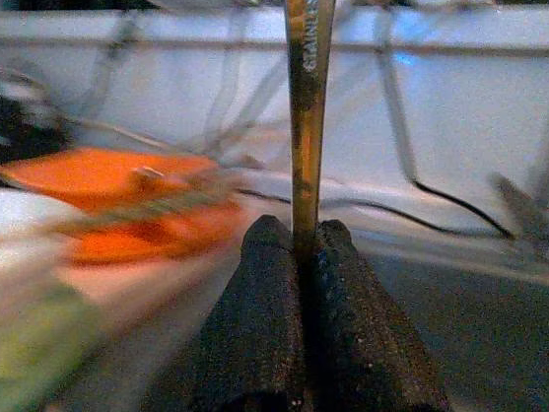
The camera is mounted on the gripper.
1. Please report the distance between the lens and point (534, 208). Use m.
Estimated at 0.358 m.
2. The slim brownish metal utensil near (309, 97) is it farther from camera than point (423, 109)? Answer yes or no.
no
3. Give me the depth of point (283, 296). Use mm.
Depth: 67 mm.
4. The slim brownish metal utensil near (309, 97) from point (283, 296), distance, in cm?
Estimated: 3.7 cm.
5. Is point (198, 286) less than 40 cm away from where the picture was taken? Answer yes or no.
yes
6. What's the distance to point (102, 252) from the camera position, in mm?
Point (102, 252) sits about 331 mm away.
